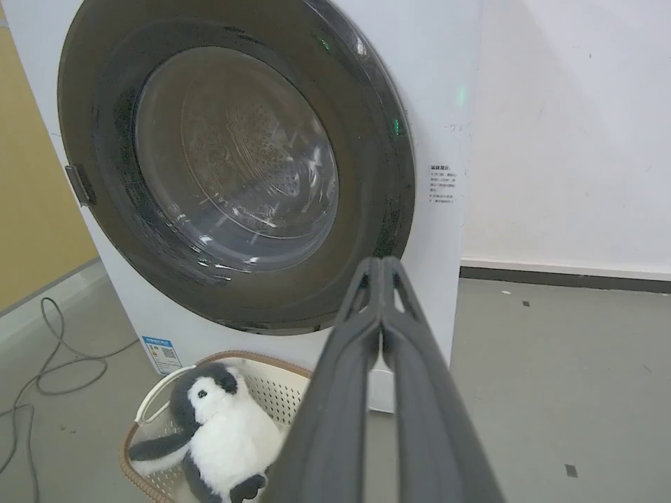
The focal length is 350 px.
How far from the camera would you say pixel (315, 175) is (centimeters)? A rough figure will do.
48cm
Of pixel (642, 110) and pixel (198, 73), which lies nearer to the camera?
pixel (198, 73)
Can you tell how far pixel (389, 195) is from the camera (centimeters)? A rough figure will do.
38cm
